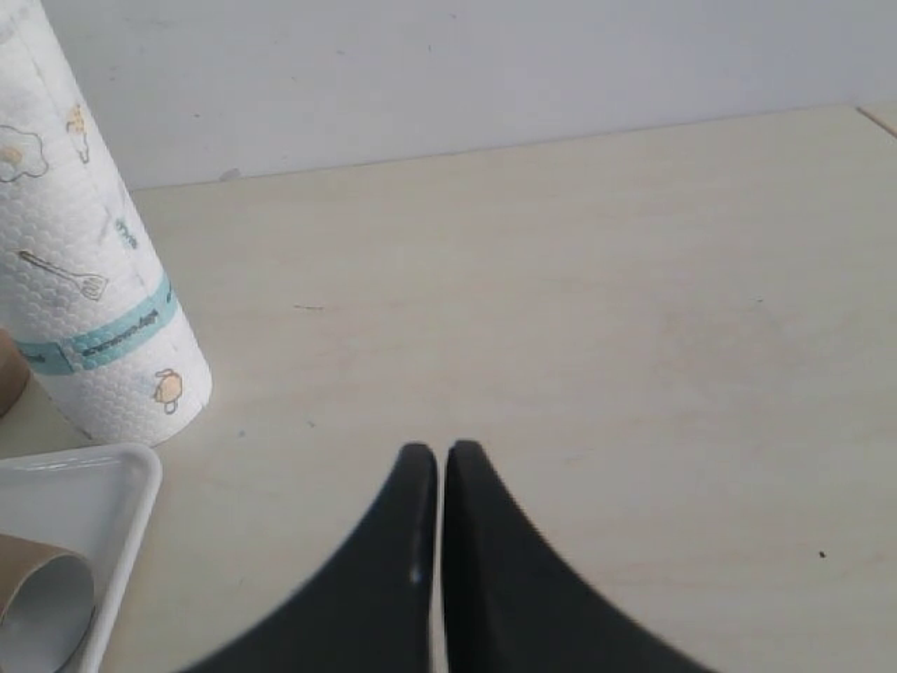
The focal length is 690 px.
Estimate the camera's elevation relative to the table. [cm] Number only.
27.3
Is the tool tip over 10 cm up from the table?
Yes
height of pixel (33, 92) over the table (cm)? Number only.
19.7
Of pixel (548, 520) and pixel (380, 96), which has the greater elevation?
pixel (380, 96)
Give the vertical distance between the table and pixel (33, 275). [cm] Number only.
12.3
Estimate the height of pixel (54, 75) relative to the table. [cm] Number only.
20.0
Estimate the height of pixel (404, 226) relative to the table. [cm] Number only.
0.0
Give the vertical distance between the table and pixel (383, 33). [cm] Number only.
12.1
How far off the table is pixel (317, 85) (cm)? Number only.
8.3
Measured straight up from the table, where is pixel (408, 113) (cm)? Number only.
4.7
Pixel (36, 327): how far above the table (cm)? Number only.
9.4
